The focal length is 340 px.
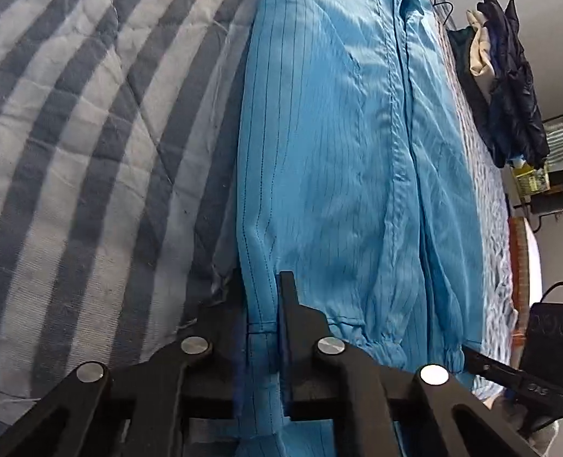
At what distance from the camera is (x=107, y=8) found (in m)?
0.092

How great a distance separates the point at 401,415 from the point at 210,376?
0.047 m

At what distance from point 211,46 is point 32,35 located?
0.246ft

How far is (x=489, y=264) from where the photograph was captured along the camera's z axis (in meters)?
0.418

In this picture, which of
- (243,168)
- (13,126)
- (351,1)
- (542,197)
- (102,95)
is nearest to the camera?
(13,126)

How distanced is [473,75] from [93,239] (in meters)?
0.666

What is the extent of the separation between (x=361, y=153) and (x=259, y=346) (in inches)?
4.78

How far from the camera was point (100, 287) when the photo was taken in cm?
8.5

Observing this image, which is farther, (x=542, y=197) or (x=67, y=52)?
(x=542, y=197)

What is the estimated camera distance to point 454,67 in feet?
1.790

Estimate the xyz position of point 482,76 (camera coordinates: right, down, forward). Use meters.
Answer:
(0.382, -0.272, 0.502)

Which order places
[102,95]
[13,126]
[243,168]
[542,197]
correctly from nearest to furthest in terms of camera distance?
[13,126], [102,95], [243,168], [542,197]

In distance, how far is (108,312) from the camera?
86 mm

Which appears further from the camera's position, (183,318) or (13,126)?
(183,318)

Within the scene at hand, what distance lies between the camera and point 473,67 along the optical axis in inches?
20.22

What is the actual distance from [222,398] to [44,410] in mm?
40

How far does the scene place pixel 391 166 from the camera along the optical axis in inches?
7.81

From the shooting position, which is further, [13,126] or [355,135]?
[355,135]

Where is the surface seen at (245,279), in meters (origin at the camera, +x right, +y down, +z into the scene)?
(-0.012, 0.017, 0.108)

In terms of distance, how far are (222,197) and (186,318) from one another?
0.046 m

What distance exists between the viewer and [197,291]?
11.0 centimetres

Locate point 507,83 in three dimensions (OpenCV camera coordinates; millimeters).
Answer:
(415, -249, 466)

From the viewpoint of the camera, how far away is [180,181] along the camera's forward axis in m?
0.110
